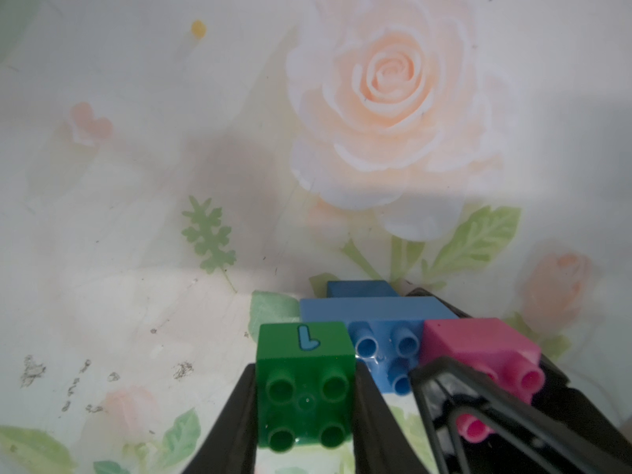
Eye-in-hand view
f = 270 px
Give the pixel coordinates of the light blue brick.
(379, 313)

To grasp the green brick, what opening width is needed? Roughly is fine.
30 mm.

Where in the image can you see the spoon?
There isn't a spoon in this view.

